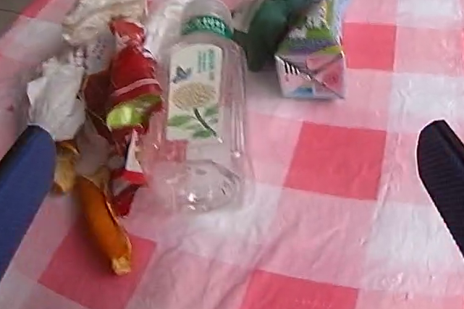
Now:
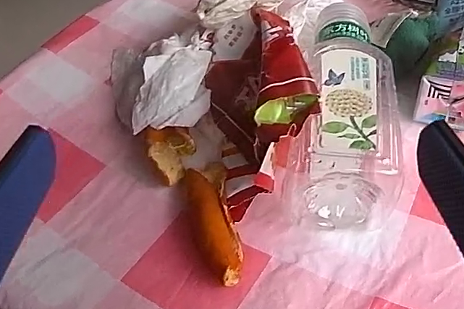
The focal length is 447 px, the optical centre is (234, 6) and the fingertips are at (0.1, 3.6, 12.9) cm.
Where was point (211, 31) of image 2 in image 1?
[82, 48]
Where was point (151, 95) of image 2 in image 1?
[37, 115]
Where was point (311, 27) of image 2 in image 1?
[174, 25]
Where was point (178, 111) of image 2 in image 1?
[59, 127]
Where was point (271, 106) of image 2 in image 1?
[120, 110]
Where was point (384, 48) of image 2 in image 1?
[242, 34]
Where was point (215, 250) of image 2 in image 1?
[102, 244]
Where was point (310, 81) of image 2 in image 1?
[153, 82]
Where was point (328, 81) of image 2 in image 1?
[176, 78]
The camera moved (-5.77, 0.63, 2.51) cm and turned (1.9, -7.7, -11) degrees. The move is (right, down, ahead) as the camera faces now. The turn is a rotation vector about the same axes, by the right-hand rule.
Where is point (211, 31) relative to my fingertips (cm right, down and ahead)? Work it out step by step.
In image 1: (82, 48)
Lens distortion: too large to triangulate
Depth by eye ≈ 30.3 cm
Right of the camera = (x - centre x) * depth / focal length = (211 - 234) * 30.3 / 447 = -1.6 cm
Down from the camera = (y - centre y) * depth / focal length = (31 - 6) * 30.3 / 447 = 1.7 cm
From the fingertips = (right, down, depth) - fingertips = (-1.6, 1.7, 30.3) - (0.1, 3.6, 12.9) = (-1.7, -1.9, 17.4) cm
Between the fingers? no
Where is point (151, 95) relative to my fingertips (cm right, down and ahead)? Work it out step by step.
In image 1: (37, 115)
Lens distortion: too large to triangulate
Depth by eye ≈ 25.9 cm
Right of the camera ≈ -4.9 cm
Down from the camera ≈ 5.3 cm
From the fingertips = (right, down, depth) - fingertips = (-4.9, 5.3, 25.9) - (0.1, 3.6, 12.9) = (-5.0, 1.7, 13.0) cm
Between the fingers? no
